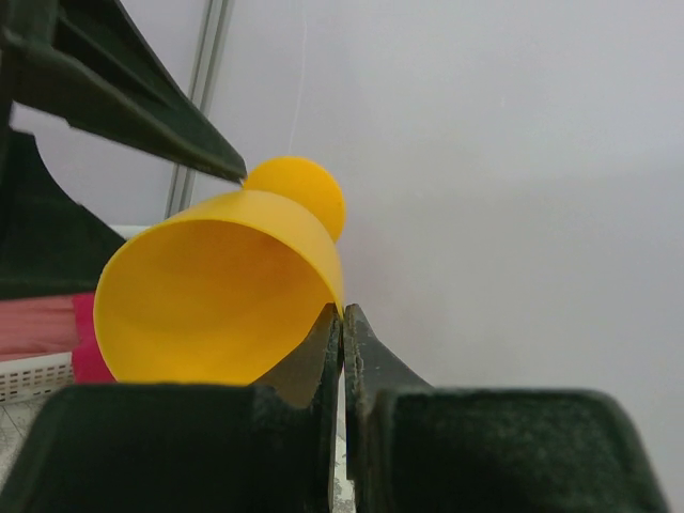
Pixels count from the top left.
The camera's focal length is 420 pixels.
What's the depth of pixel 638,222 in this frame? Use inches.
14.8 inches

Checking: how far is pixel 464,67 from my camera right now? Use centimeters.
44.6 centimeters

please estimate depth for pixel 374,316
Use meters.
0.580 meters

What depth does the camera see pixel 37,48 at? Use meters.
0.116 meters

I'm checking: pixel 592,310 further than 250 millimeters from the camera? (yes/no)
Yes

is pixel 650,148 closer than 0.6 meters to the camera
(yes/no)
Yes

